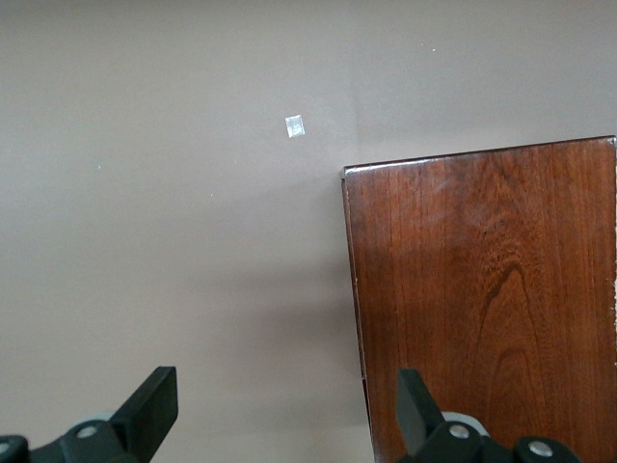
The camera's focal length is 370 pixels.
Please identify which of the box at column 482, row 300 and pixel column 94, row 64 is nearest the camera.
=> the box at column 482, row 300
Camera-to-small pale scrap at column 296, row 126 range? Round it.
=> approx. 56 centimeters
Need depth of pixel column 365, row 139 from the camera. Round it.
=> approx. 56 centimeters
